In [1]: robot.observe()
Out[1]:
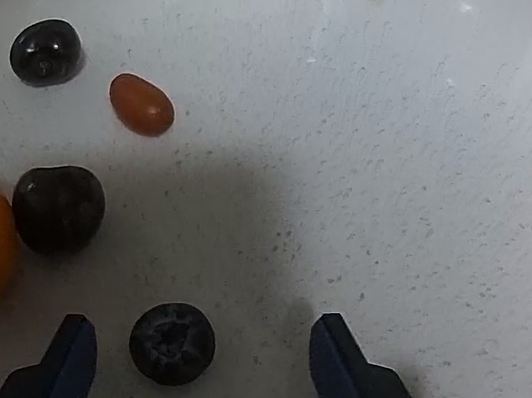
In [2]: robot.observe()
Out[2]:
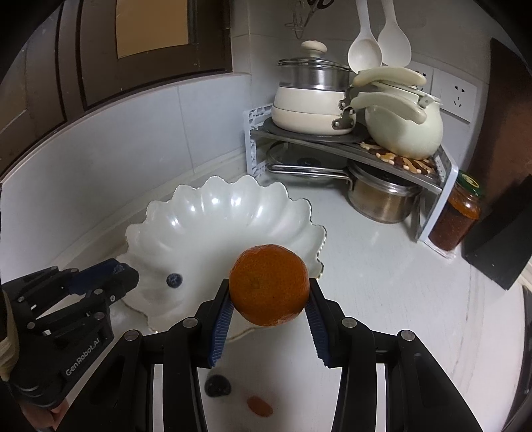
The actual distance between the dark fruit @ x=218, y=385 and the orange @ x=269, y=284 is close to 16 centimetres.
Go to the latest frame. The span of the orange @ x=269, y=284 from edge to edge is 4 centimetres.
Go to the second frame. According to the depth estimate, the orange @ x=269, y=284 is 9 centimetres from the camera.
